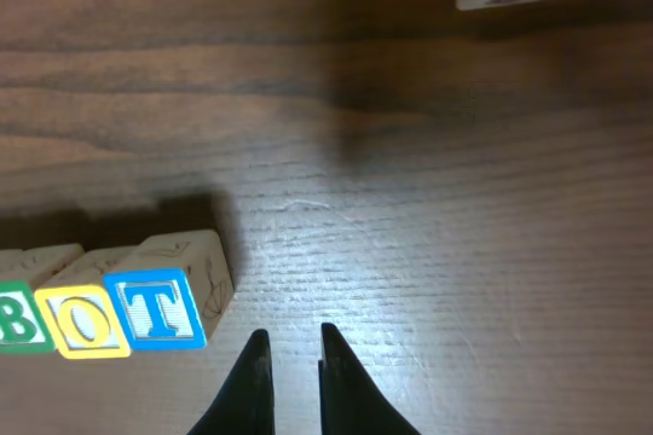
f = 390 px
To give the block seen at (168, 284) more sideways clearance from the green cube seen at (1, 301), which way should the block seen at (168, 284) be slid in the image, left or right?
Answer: right
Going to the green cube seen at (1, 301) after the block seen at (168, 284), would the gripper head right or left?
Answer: left
